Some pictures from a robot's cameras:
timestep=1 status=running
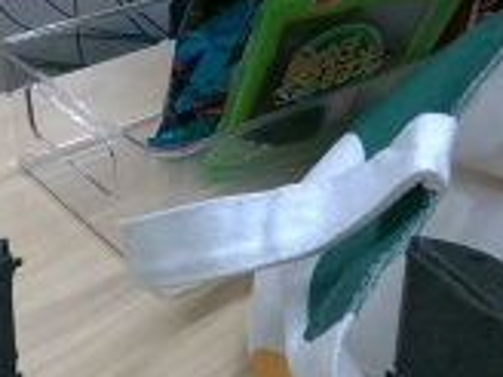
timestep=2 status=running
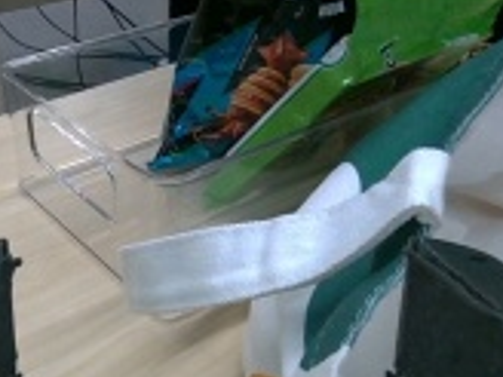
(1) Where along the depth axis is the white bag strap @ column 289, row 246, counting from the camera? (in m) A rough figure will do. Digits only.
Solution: 0.19
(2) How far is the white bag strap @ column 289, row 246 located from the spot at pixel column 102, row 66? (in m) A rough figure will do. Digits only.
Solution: 0.28
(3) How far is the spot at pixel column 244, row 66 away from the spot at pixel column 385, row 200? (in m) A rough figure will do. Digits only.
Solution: 0.22
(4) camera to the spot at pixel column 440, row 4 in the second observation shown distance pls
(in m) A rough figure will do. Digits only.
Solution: 0.31
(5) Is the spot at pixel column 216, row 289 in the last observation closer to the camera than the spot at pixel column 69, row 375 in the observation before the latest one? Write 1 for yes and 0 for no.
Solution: 1
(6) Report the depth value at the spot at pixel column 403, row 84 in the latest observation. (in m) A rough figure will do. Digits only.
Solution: 0.35
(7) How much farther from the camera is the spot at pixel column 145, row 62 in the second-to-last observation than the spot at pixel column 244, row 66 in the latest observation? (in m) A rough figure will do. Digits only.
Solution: 0.15
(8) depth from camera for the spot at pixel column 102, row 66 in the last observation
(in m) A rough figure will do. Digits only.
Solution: 0.43
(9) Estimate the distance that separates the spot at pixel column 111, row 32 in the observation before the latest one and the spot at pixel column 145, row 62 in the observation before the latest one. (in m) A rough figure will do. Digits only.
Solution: 0.11
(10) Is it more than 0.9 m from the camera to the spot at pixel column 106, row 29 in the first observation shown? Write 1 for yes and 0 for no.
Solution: 0
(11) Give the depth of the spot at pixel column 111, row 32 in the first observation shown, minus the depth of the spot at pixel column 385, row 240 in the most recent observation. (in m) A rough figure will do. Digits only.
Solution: 0.24
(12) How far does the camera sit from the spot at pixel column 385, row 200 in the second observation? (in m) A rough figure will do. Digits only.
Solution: 0.18
